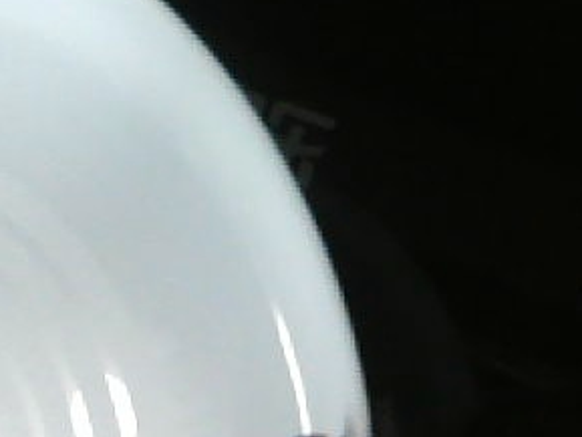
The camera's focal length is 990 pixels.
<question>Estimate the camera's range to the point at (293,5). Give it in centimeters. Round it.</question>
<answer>21 cm</answer>
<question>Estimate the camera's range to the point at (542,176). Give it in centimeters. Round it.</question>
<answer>19 cm</answer>
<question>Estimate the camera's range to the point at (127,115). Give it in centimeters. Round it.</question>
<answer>15 cm</answer>
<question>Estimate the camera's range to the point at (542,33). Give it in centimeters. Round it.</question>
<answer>19 cm</answer>
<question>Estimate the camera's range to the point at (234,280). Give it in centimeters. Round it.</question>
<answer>14 cm</answer>
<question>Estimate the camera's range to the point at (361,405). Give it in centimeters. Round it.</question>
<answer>12 cm</answer>
